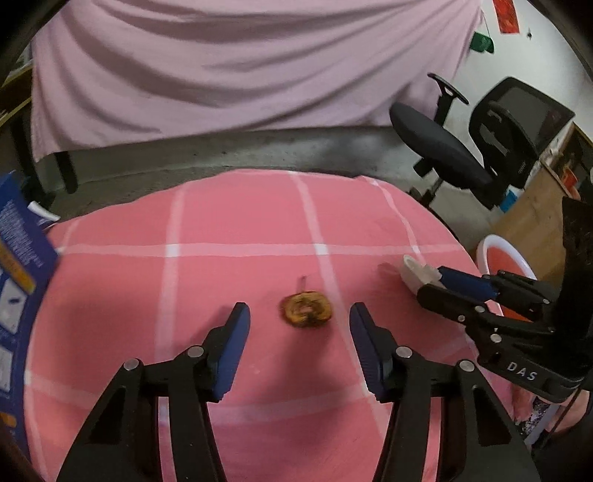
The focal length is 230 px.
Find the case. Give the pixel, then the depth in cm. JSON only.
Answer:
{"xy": [416, 274], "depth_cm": 15.9}

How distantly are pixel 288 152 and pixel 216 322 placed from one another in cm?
102.8

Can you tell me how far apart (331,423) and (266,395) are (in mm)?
38

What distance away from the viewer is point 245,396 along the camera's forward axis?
0.312 ft

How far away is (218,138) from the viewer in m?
0.848

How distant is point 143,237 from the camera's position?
0.448 ft

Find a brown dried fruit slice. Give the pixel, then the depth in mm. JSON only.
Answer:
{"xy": [306, 314], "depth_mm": 135}

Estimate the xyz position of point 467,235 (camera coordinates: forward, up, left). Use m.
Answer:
(1.166, 0.096, -1.086)

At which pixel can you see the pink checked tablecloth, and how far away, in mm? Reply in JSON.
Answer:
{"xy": [241, 218], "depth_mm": 170}

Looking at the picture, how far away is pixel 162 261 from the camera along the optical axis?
131 millimetres

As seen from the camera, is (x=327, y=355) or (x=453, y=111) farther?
(x=453, y=111)

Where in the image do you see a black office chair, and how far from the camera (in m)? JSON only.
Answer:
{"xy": [479, 142], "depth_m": 0.678}

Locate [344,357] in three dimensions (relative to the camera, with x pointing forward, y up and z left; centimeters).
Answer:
(12.3, -6.3, -2.7)

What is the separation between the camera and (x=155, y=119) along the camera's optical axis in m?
0.597

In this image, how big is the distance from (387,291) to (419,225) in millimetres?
112

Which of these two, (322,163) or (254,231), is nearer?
(254,231)

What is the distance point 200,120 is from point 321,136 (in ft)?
1.818

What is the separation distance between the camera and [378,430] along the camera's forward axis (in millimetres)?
93

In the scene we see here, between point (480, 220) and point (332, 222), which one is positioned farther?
point (480, 220)

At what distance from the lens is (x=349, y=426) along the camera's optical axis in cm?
9.3

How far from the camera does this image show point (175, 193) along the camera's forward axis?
0.170 metres
